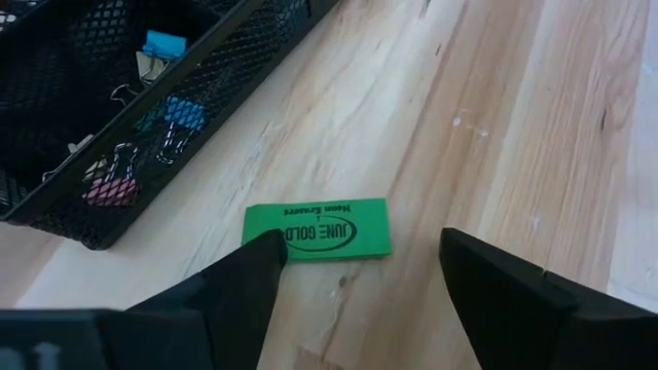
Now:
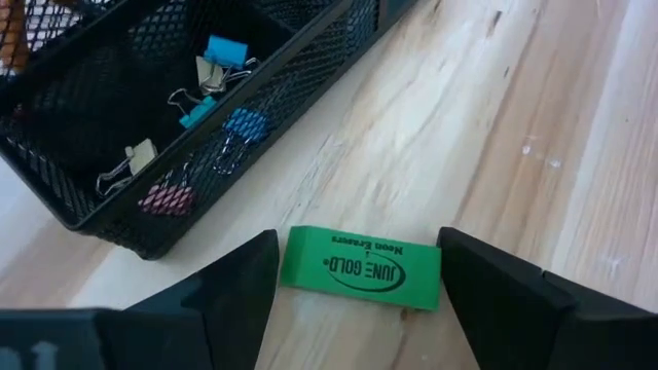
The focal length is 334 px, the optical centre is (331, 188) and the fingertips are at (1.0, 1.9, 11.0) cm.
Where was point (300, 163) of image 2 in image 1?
[242, 149]
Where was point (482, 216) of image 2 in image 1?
[416, 184]
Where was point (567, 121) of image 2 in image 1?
[494, 93]
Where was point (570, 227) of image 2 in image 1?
[496, 190]
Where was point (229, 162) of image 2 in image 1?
[172, 153]
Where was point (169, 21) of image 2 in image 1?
[110, 17]
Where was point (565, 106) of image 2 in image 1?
[493, 79]
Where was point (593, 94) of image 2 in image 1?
[519, 66]
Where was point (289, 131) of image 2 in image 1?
[230, 119]
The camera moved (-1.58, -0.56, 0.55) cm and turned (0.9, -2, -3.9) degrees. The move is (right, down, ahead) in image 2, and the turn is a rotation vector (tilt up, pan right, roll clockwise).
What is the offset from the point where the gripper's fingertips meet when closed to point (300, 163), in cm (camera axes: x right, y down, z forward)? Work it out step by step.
In image 1: (242, 149)
Lens distortion: small
Corrected for the turn = (242, 149) rotated by (-0.9, 2, 3.9) degrees = (257, 149)
Disparity in x = 257 - 300 = -43 px
Pixels from centre = 257 - 331 = -74 px
Depth = (focal length * move right - pixels from centre * move ahead) / disparity = (334 * (-1.58) - (-74) * 0.55) / (-43) = (-527.72 - (-40.7)) / (-43) = -487.02 / (-43) = 11.3 cm
Right of the camera = (x - centre x) * depth / focal length = (300 - 331) * 11.3 / 334 = -1.0 cm
Down from the camera = (y - centre y) * depth / focal length = (163 - 188) * 11.3 / 334 = -0.8 cm
From the fingertips = (right, down, depth) - fingertips = (-1.0, -0.8, 11.3) - (1.0, 1.9, 11.0) = (-2.0, -2.7, 0.3) cm
Between the fingers? no
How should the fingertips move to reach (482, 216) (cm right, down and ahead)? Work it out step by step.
In image 1: (416, 184)
Lens distortion: small
Corrected for the turn = (416, 184) rotated by (-0.9, 2, 3.9) degrees = (428, 195)
Disparity in x = 428 - 482 = -54 px
Pixels from centre = 428 - 331 = 97 px
Depth = (focal length * move right - pixels from centre * move ahead) / disparity = (334 * (-1.58) - 97 * 0.55) / (-54) = (-527.72 - 53.35) / (-54) = -581.07 / (-54) = 10.8 cm
Right of the camera = (x - centre x) * depth / focal length = (482 - 331) * 10.8 / 334 = 4.9 cm
Down from the camera = (y - centre y) * depth / focal length = (216 - 188) * 10.8 / 334 = 0.9 cm
From the fingertips = (right, down, depth) - fingertips = (4.9, 0.9, 10.8) - (1.0, 1.9, 11.0) = (3.9, -1.0, -0.2) cm
Between the fingers? maybe
